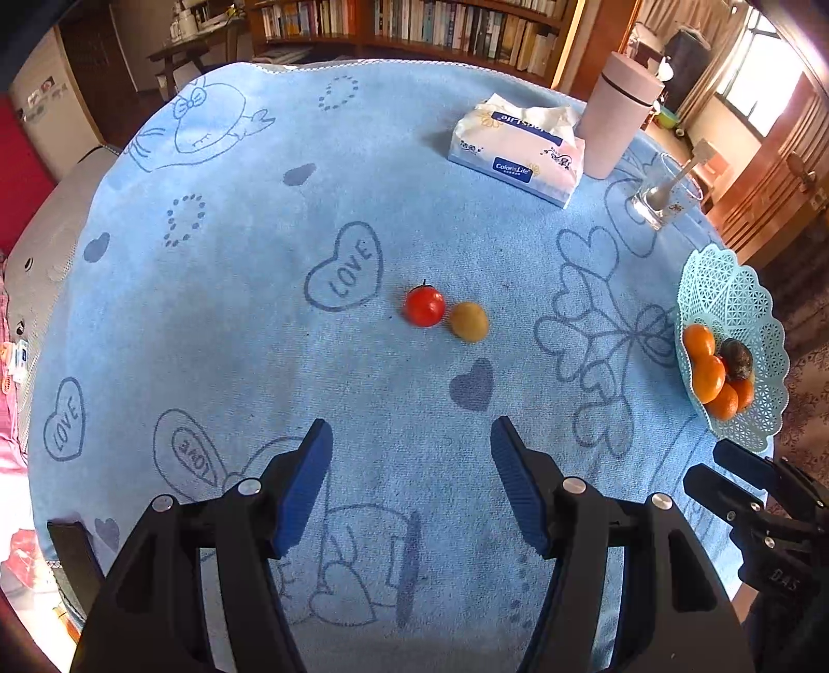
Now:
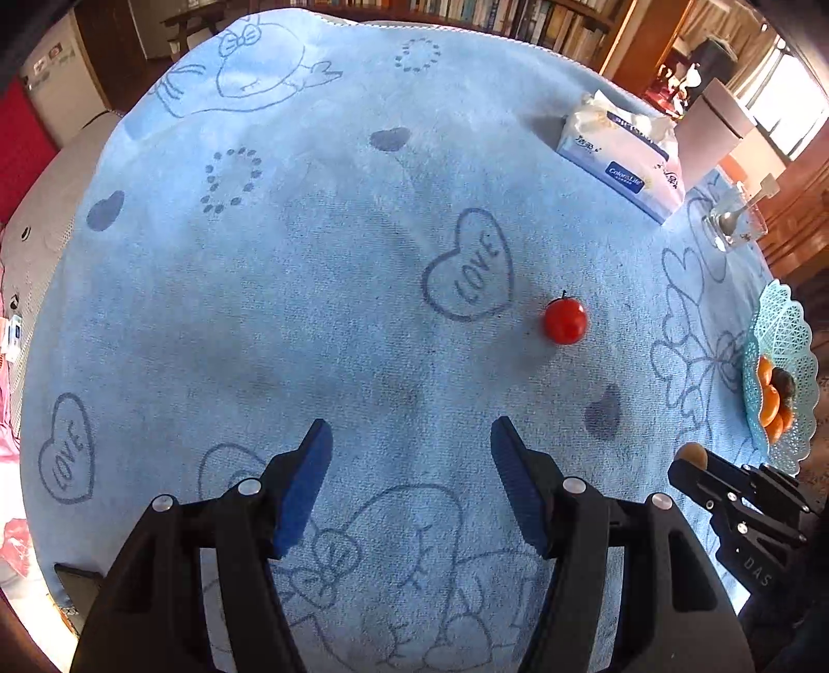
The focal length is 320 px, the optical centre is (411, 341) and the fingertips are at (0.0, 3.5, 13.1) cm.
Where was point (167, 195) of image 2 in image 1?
[140, 235]
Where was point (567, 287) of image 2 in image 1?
[434, 276]
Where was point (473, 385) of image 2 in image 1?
[339, 361]
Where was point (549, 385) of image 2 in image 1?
[409, 360]
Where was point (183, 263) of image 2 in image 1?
[149, 284]
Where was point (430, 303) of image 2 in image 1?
[308, 299]
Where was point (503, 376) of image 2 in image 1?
[366, 353]
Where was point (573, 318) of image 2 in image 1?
[429, 303]
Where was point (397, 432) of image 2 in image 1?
[280, 396]
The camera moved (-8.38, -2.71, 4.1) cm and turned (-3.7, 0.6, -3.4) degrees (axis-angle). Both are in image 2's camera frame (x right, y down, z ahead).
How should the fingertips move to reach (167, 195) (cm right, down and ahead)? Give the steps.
Match in image 1: (140, 235)
Lens distortion: too large to triangulate
Depth by eye: about 15.7 cm
Right of the camera: about -17.1 cm
Down from the camera: about -10.2 cm
From the fingertips = (right, down, depth) - fingertips = (-17.1, -10.2, 15.7) - (0.0, 3.5, 13.1) = (-17.1, -13.7, 2.6) cm
Is that point where the fingertips would close? no
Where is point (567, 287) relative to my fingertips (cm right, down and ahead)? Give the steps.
Match in image 1: (434, 276)
Lens distortion: too large to triangulate
Depth by eye: about 18.9 cm
Right of the camera: about 10.2 cm
Down from the camera: about -3.6 cm
From the fingertips = (right, down, depth) - fingertips = (10.2, -3.6, 18.9) - (0.0, 3.5, 13.1) = (10.2, -7.1, 5.8) cm
Is that point where the fingertips would close? no
